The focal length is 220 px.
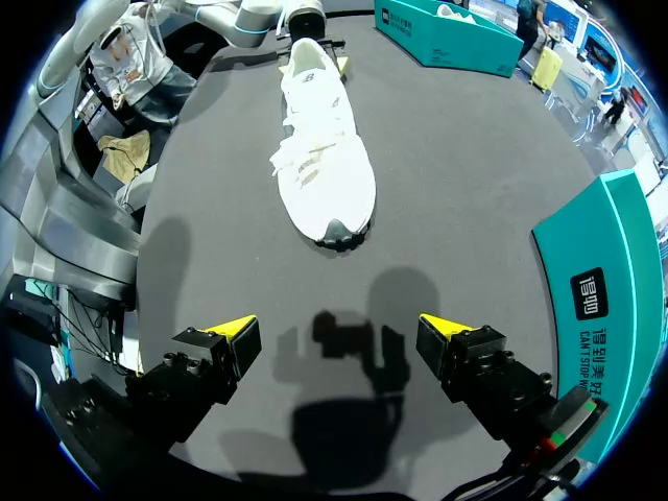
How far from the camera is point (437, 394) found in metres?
0.171

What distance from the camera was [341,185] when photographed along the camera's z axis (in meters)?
0.198

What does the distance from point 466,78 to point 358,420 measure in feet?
2.060

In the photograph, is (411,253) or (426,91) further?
(426,91)

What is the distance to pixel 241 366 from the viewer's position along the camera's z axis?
0.276 ft

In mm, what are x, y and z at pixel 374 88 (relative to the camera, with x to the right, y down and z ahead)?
(65, -276, 330)

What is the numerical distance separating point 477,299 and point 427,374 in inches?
3.78

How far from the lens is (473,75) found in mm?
339

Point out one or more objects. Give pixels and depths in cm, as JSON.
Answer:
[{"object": "shoe", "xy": [318, 158], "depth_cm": 20.3}]

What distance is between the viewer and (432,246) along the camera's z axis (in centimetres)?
22.5

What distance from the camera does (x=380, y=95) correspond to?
1.051ft

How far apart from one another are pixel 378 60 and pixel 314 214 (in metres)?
0.440

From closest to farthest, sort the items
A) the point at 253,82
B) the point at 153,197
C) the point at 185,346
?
the point at 185,346 < the point at 153,197 < the point at 253,82

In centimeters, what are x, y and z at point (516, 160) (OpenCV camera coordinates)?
(28.5, -12.8, 25.2)

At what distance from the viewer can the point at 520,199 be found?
230 millimetres

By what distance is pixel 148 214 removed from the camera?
0.294 m

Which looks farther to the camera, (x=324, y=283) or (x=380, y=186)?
(x=380, y=186)

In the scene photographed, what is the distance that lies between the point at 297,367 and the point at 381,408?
9.7 cm
